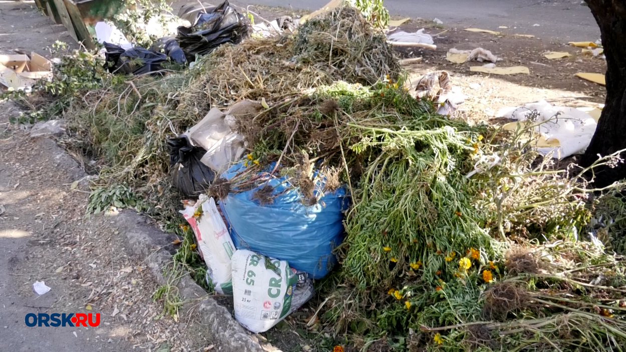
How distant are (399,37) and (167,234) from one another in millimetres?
4367

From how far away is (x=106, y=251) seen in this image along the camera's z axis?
290 cm

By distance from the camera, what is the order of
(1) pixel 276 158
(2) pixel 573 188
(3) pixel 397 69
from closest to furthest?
(2) pixel 573 188 < (1) pixel 276 158 < (3) pixel 397 69

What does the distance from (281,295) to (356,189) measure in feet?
2.29

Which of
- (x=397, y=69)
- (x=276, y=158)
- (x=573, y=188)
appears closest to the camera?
(x=573, y=188)

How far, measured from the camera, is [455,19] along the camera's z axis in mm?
7570

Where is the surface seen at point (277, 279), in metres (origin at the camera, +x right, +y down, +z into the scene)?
(-0.19, 0.55, 2.27)

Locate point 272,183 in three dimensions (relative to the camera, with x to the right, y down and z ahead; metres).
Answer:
(-0.22, 0.04, 2.35)

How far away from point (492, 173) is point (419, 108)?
739 mm

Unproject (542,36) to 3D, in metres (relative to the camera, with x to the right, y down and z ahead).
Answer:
(3.29, -2.00, 6.18)

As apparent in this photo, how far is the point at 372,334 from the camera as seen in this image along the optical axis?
2051mm

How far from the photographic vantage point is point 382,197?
7.18 feet

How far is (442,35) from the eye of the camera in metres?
6.40

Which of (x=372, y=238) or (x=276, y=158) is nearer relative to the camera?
(x=372, y=238)

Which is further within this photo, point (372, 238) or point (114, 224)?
point (114, 224)

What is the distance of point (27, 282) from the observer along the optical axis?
8.94 ft

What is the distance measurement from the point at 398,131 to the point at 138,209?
203cm

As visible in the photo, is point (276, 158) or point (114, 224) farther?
point (114, 224)

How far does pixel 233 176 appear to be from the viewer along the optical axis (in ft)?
8.16

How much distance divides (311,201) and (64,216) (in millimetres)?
2132

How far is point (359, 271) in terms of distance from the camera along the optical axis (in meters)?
2.10

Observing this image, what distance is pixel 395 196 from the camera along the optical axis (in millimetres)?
2113

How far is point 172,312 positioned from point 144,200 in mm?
1196
